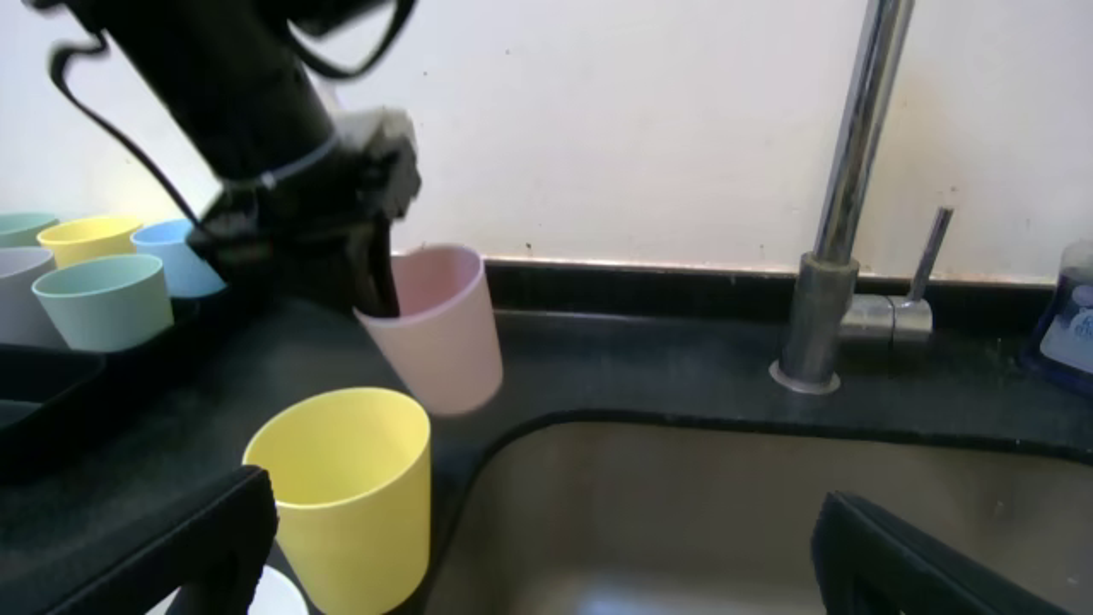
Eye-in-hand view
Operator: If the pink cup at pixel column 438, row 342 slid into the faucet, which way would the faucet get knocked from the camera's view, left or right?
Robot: right
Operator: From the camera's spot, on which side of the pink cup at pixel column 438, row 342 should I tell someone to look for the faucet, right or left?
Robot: right
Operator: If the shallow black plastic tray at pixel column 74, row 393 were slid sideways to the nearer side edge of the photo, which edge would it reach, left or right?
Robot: left
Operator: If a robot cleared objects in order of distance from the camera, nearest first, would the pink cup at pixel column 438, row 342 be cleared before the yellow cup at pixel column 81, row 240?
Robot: yes
